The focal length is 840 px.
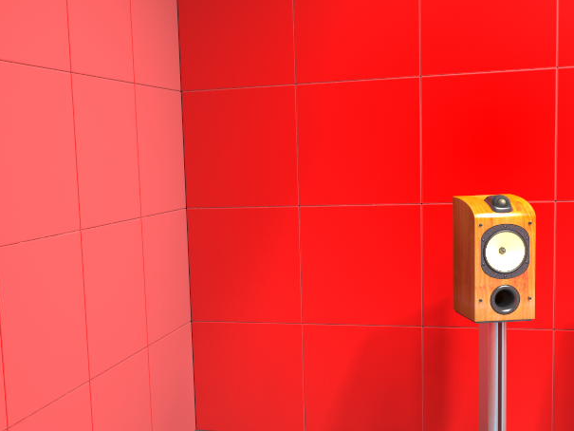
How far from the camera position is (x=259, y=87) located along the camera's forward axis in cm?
353

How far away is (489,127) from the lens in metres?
3.34

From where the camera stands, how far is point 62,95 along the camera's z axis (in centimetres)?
258

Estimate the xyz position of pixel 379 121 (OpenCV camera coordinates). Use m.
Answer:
(0.37, -0.37, 3.43)

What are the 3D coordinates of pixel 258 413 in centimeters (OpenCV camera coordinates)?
(-12, 87, 365)

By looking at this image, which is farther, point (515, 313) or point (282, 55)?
point (282, 55)

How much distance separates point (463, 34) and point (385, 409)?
1.54 m

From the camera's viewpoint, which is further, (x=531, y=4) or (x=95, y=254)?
(x=531, y=4)

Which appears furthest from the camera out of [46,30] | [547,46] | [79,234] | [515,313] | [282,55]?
[282,55]

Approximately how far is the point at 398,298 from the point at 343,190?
496 millimetres

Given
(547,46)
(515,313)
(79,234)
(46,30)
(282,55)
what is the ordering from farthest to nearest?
(282,55), (547,46), (515,313), (79,234), (46,30)

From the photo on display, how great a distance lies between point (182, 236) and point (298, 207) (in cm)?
51

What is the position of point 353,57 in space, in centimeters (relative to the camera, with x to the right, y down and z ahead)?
(26, -63, 344)

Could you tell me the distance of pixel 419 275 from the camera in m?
3.44

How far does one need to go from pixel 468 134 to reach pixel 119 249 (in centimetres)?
143

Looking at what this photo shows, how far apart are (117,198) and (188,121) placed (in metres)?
0.76

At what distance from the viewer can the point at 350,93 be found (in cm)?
345

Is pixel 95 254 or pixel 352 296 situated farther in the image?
pixel 352 296

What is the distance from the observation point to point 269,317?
142 inches

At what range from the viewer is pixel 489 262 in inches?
111

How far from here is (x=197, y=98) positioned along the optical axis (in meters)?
3.60

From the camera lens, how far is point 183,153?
3.63 meters

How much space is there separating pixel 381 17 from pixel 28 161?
163cm
